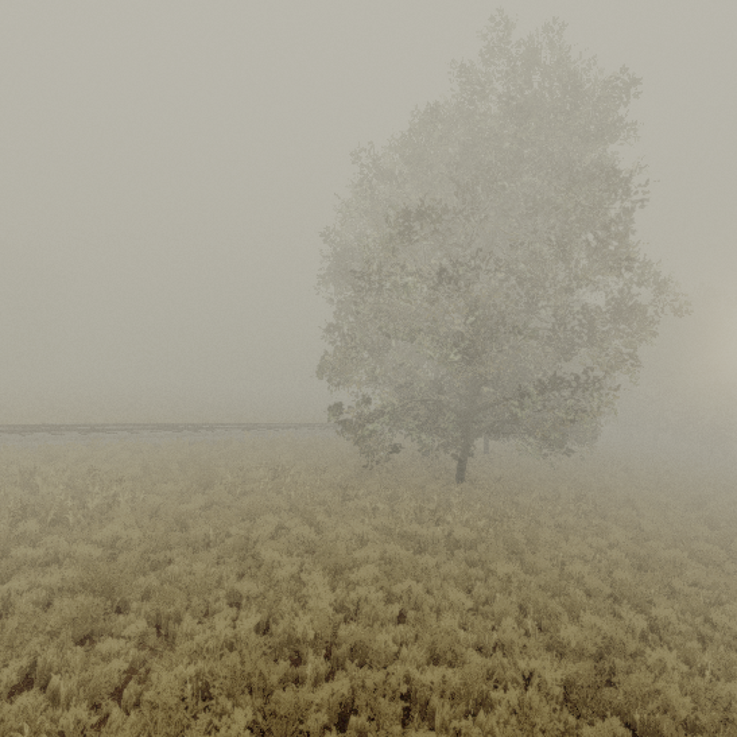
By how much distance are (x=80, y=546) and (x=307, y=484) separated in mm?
7223

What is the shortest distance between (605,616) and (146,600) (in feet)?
28.7

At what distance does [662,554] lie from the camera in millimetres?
11751

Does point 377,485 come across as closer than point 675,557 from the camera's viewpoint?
No

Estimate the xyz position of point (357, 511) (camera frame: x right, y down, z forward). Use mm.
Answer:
(-314, 4478, 13821)

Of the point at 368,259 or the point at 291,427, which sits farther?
the point at 291,427

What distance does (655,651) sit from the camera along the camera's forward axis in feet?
24.3

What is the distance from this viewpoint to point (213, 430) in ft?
83.8

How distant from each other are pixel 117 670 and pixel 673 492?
23.7 meters

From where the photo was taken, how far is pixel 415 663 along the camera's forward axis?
21.1ft

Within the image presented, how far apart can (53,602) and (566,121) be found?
17.9m

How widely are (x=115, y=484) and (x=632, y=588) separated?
45.2 ft

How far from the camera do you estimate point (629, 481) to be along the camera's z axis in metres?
24.4

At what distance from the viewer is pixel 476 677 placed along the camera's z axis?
606 centimetres

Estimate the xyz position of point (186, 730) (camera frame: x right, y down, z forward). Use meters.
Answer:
(-1.98, 3.96, 4.97)

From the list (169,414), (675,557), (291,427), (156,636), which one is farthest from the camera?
(169,414)

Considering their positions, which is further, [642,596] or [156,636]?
[642,596]

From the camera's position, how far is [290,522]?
1171 cm

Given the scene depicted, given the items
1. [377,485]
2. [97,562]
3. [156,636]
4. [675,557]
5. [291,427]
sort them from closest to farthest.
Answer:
[156,636] < [97,562] < [675,557] < [377,485] < [291,427]

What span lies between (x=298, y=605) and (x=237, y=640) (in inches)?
43.0

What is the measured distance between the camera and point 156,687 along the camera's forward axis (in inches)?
221

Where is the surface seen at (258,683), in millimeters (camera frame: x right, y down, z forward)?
(-1446, 4151, 5935)
